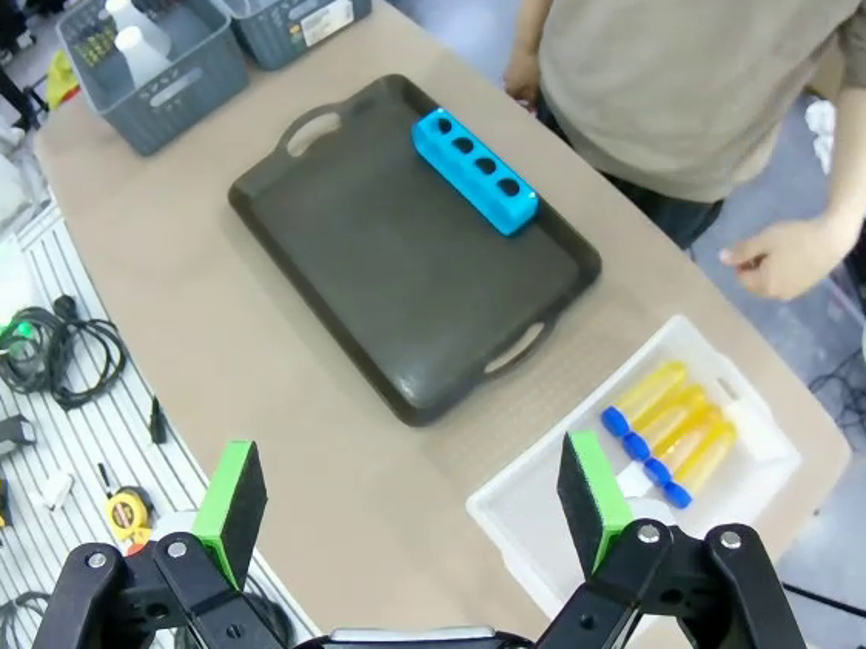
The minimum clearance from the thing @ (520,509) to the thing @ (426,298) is 7.6 cm.
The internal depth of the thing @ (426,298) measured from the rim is 2.3 cm.
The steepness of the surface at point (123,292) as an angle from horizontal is 0 deg.
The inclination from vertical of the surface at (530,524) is 89 deg.
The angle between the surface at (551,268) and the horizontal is 0 deg.
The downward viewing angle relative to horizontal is 73 deg.
